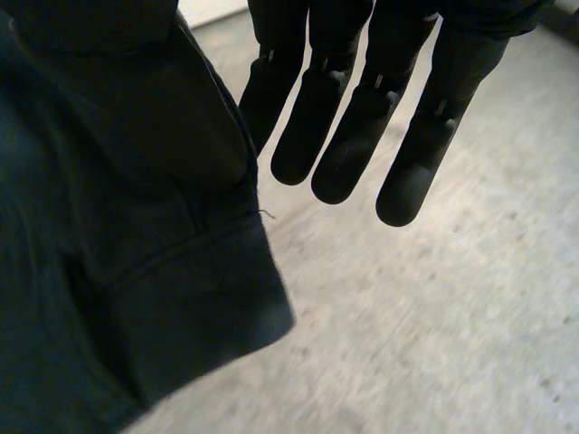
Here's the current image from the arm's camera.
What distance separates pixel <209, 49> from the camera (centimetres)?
88.7
